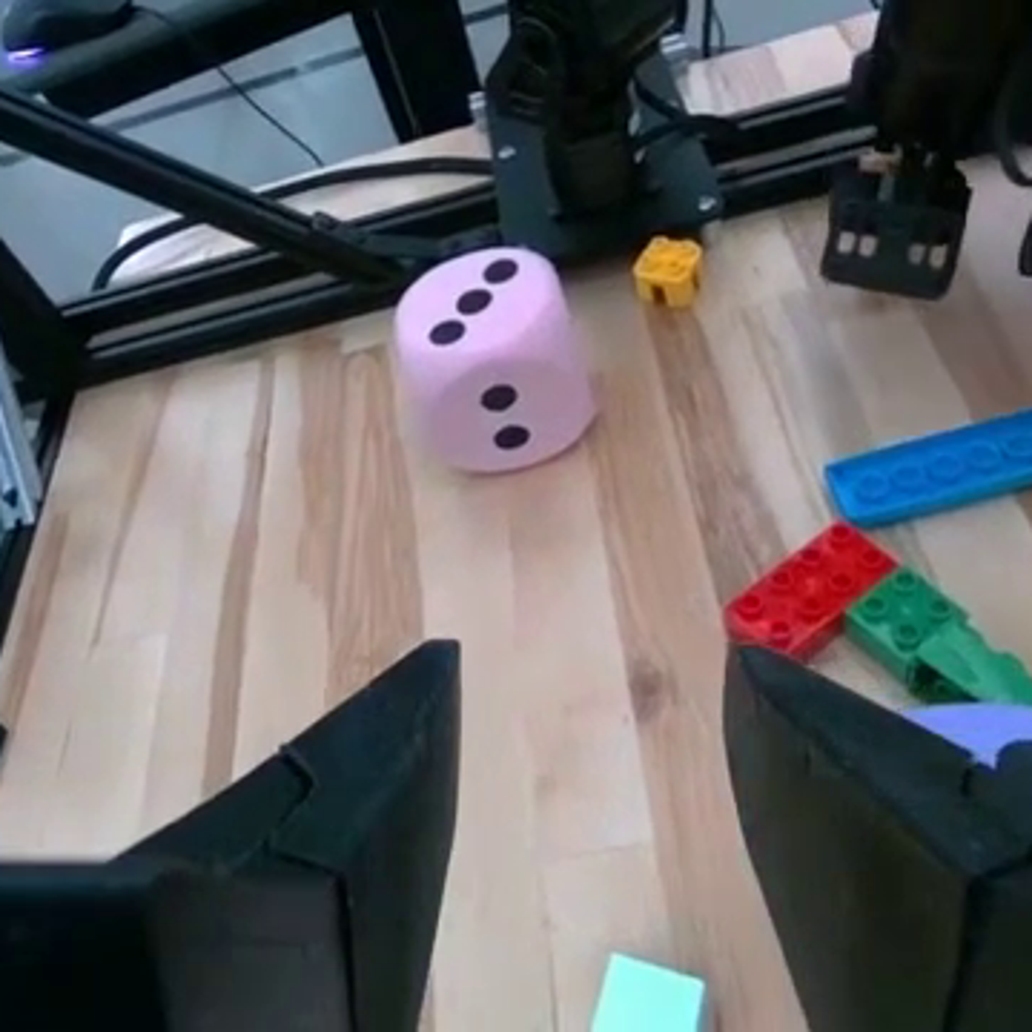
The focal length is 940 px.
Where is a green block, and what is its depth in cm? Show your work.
Pixel: (904, 612)
Endpoints: (874, 656), (930, 586)
Size in the image = sqrt((930 - 874)**2 + (656 - 586)**2) = 90 px
Real size ~ 3.5 cm
Depth = focal length * real size / size in the image = 940 * 3.5 / 90 = 36.6 cm
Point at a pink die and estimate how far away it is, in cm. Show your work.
Pixel: (491, 359)
Endpoints: (459, 260), (524, 465)
Size in the image = sqrt((524 - 459)**2 + (465 - 260)**2) = 215 px
Real size ~ 10.3 cm
Depth = focal length * real size / size in the image = 940 * 10.3 / 215 = 45.0 cm
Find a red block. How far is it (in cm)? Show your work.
Pixel: (784, 614)
Endpoints: (783, 563), (839, 632)
Size in the image = sqrt((839 - 783)**2 + (632 - 563)**2) = 89 px
Real size ~ 3.4 cm
Depth = focal length * real size / size in the image = 940 * 3.4 / 89 = 35.9 cm
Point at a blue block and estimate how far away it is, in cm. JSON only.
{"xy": [944, 471], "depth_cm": 39.5}
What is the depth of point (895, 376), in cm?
44.6
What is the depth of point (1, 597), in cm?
50.7
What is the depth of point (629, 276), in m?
0.535
